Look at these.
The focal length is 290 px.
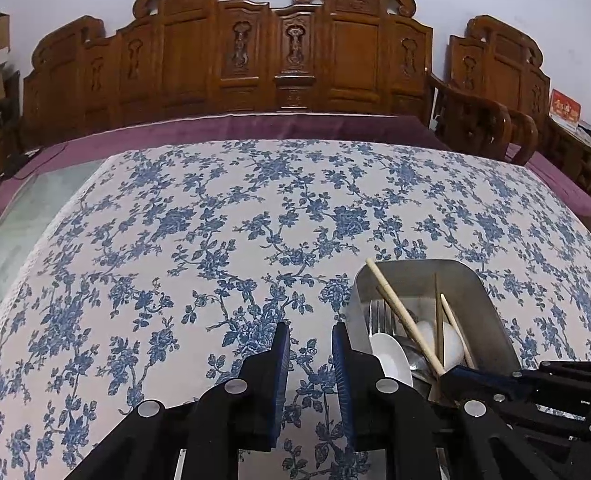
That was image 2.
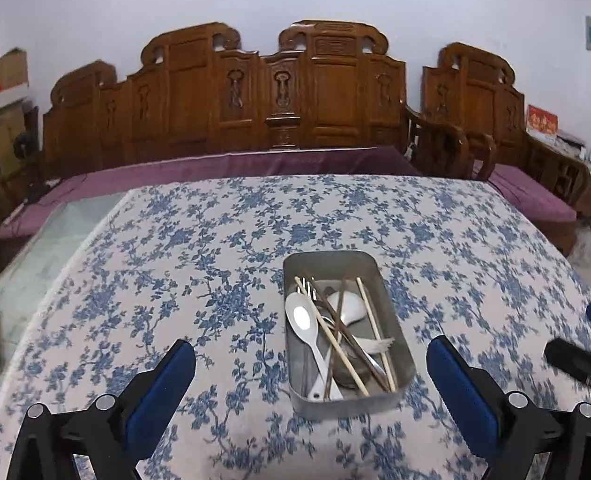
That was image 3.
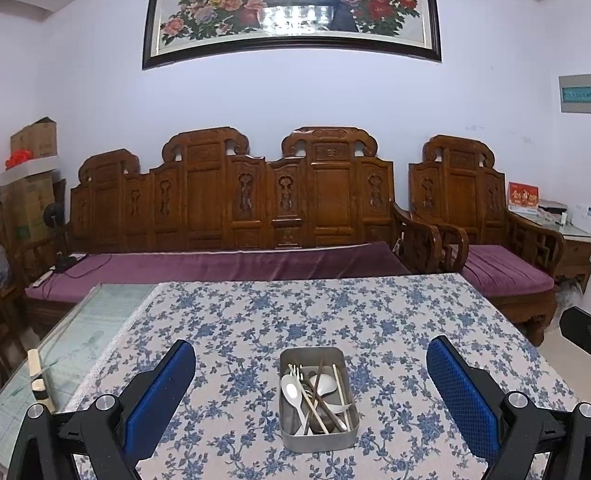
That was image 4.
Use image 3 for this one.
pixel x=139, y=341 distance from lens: 32.3 centimeters
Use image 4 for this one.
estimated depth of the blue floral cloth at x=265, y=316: 74.2 centimeters
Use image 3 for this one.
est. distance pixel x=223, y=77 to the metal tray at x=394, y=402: 140.3 centimeters
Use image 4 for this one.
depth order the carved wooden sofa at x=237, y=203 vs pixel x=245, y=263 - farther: the carved wooden sofa at x=237, y=203
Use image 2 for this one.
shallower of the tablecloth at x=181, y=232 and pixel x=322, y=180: the tablecloth at x=181, y=232
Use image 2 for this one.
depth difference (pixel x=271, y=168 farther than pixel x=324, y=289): 18.3 centimeters
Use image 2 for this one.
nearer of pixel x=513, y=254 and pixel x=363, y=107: pixel x=513, y=254
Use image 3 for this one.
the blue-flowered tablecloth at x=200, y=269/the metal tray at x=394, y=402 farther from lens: the blue-flowered tablecloth
